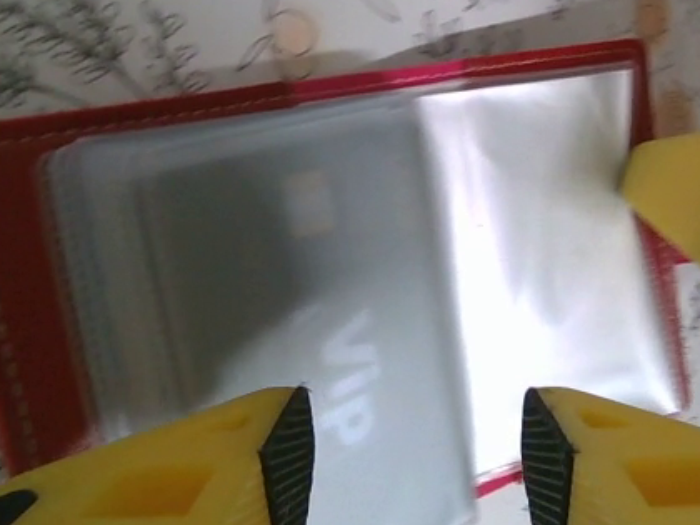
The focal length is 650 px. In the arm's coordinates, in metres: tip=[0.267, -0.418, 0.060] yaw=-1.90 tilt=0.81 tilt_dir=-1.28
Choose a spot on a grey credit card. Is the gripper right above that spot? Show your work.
Grey credit card: at (285, 279)
Where the gripper would land: (307, 368)
Gap right in the picture: about -0.005 m
Gap up in the picture: about 0.016 m
Picture right, in the arm's axes = (cos(yaw), sin(yaw)) = (cos(-1.90), sin(-1.90)) = (-0.323, -0.946)
Picture up, in the arm's axes = (-sin(yaw), cos(yaw)) = (0.946, -0.323)
Move = gap right * picture right + gap up * picture up = -0.005 * (-0.323, -0.946) + 0.016 * (0.946, -0.323) = (0.017, 0.000) m
Target = tip + move = (0.267, -0.418) + (0.017, 0.000) = (0.284, -0.418) m
Length of the move = sqrt(0.017^2 + 0.000^2) = 0.017 m
Lined up (within 0.02 m)? 0.017 < 0.02, so yes
